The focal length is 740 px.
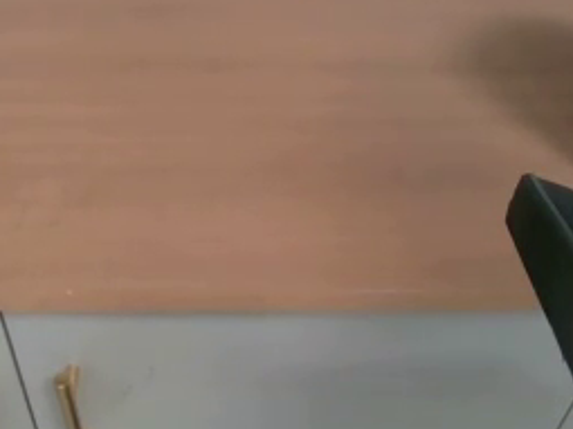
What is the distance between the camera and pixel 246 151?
523mm

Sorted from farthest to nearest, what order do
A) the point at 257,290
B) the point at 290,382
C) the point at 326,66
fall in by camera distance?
the point at 326,66
the point at 290,382
the point at 257,290

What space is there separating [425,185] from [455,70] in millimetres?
164

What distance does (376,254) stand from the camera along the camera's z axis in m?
0.453

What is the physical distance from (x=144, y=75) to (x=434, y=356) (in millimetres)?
315

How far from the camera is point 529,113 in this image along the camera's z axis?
1.929 feet

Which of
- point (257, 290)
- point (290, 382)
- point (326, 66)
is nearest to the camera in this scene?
point (257, 290)

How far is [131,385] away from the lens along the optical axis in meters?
0.496

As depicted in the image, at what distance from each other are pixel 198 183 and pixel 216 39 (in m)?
0.205

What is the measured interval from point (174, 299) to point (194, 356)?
7.2 centimetres

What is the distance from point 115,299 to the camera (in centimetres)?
41.3

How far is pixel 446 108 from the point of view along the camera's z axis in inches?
22.96

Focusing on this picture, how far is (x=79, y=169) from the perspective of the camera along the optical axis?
1.623 feet

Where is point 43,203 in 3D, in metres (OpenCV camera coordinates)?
(-0.160, -0.008, 0.466)

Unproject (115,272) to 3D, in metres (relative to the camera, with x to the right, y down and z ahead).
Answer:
(-0.102, 0.034, 0.423)

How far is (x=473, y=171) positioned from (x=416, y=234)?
0.083 metres

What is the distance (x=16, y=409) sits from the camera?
513 millimetres

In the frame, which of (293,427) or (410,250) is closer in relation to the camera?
(410,250)

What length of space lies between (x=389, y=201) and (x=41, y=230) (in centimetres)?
22.7

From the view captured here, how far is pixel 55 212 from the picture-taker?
461mm

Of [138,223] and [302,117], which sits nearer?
[138,223]

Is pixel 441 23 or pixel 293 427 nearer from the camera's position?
pixel 293 427

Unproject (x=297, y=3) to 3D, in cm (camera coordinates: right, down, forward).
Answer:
(0.8, -20.2, 71.2)
